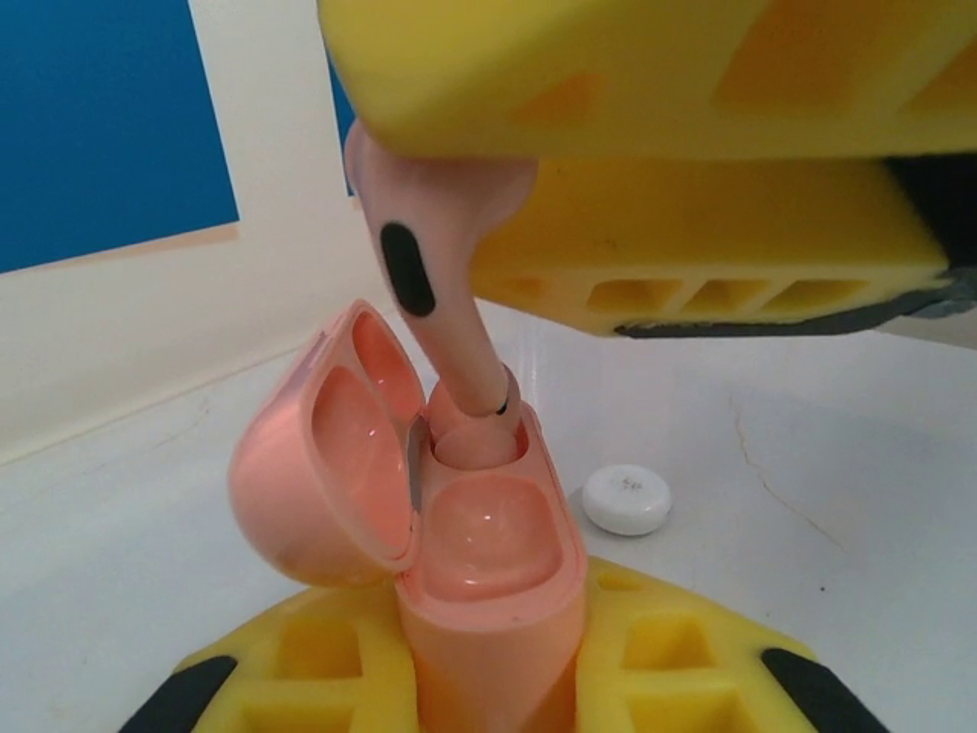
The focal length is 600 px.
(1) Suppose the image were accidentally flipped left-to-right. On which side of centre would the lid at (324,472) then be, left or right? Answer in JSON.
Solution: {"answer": "right"}
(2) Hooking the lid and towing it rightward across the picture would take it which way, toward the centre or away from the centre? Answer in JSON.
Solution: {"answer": "toward the centre"}
